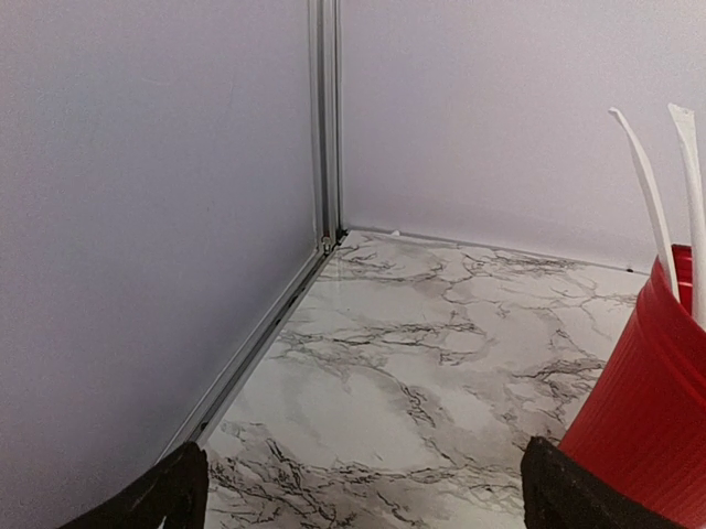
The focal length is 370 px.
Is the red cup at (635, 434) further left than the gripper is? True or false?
false
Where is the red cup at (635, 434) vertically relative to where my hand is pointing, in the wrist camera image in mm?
down by 19
